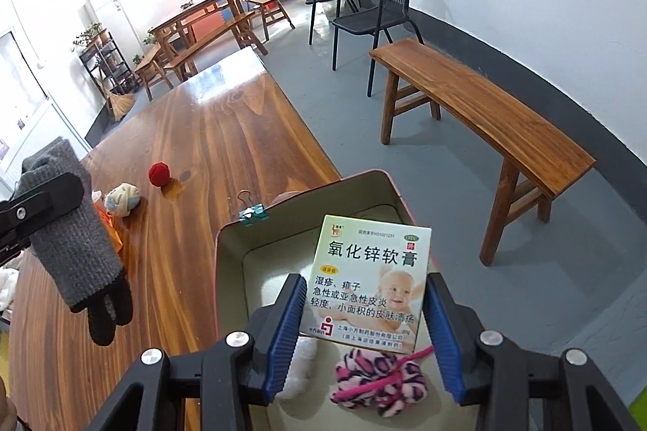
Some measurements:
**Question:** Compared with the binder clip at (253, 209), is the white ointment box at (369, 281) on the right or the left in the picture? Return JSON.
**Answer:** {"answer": "right"}

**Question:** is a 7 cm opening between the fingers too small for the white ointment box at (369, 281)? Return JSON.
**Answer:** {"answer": false}

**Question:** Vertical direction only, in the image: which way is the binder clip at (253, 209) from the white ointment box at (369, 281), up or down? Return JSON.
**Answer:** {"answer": "up"}

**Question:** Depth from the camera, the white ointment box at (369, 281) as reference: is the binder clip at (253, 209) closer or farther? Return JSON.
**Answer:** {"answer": "farther"}

